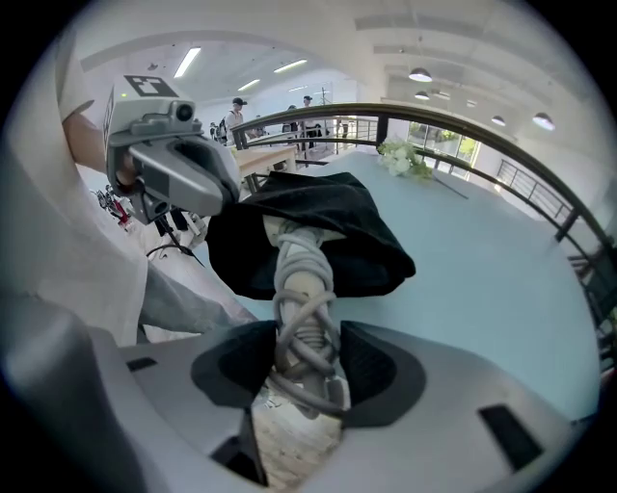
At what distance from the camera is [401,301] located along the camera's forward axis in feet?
0.487

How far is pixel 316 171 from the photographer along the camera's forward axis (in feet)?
1.497

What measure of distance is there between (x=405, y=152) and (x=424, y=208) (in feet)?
0.639

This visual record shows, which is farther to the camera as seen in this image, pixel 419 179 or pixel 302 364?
pixel 419 179

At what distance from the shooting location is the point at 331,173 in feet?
1.411

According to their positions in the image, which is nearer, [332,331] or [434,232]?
[332,331]

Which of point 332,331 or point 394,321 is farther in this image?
point 394,321

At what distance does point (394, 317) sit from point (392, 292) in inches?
1.22

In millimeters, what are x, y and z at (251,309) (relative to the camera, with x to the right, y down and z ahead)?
(-77, 79, 173)

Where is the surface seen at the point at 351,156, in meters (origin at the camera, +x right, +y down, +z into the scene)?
(0.181, -0.410, 0.571)

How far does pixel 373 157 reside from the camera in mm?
549

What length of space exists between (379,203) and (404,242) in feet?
0.386

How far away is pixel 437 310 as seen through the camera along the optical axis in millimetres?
133

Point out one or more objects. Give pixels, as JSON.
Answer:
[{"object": "grey cord", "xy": [309, 332]}, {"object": "dryer", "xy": [302, 274]}]

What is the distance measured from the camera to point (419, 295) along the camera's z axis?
0.150 m

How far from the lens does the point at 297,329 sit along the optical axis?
2.95 inches

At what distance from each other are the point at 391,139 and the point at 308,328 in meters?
0.532

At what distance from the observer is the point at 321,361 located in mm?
69
